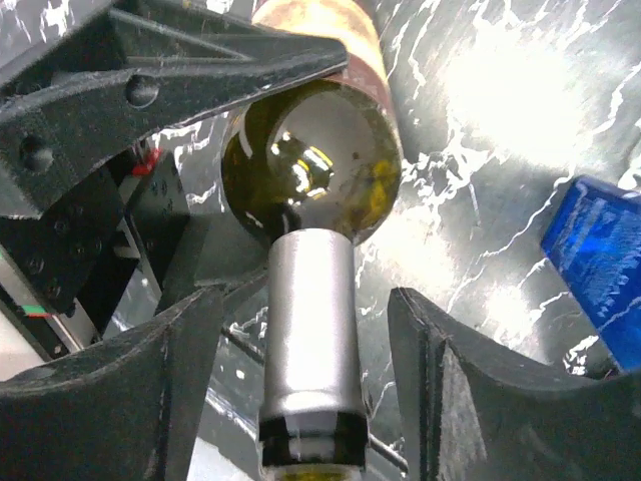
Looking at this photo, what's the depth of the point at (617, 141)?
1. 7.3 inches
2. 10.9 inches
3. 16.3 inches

2

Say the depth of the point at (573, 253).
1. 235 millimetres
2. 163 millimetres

1

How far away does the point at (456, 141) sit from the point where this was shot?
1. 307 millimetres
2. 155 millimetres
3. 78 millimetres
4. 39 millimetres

1

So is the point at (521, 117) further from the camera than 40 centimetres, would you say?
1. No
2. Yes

1

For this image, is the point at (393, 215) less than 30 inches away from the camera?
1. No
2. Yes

2

